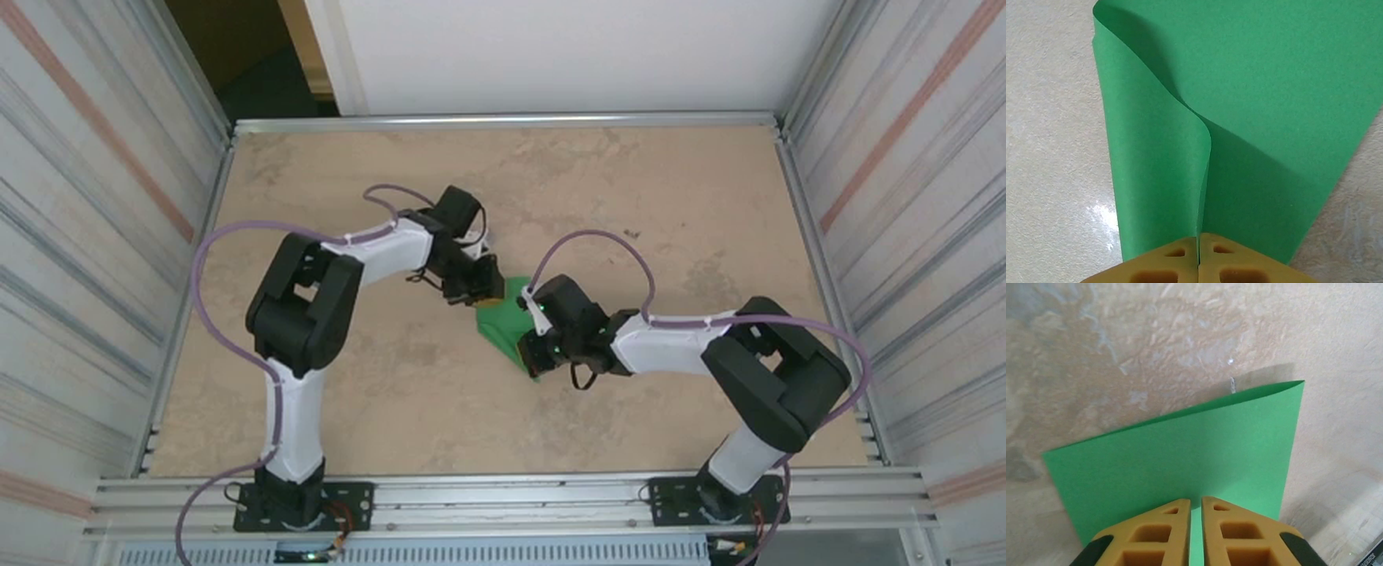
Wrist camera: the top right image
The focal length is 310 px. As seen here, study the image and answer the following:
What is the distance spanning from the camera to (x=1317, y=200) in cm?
8.8

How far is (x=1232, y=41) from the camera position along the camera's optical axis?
94 millimetres

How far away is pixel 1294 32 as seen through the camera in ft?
0.291

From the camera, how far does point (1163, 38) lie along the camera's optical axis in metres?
0.103

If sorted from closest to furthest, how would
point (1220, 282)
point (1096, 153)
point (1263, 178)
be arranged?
point (1220, 282), point (1263, 178), point (1096, 153)

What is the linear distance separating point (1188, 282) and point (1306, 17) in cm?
7.6

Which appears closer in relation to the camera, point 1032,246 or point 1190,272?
point 1190,272

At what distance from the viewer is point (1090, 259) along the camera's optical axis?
11.3cm

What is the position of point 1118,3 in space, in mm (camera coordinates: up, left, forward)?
(50, 28, 112)

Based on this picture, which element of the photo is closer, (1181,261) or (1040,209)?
(1181,261)

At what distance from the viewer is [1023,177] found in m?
0.127

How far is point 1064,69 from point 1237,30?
7.1cm

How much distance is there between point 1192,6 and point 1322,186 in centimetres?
6.9

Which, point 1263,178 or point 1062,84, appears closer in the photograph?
point 1263,178

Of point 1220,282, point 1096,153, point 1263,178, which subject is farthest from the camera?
point 1096,153

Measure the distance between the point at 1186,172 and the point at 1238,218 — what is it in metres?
0.021

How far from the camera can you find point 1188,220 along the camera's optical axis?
97 millimetres

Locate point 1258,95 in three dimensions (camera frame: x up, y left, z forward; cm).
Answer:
(1.3, -1.9, 9.1)

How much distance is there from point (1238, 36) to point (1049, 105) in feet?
0.261

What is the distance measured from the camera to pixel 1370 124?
8.6 cm

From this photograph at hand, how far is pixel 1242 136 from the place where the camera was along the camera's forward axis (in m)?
0.092

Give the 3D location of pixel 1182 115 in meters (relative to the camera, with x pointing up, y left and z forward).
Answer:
(0.008, 0.004, 0.098)
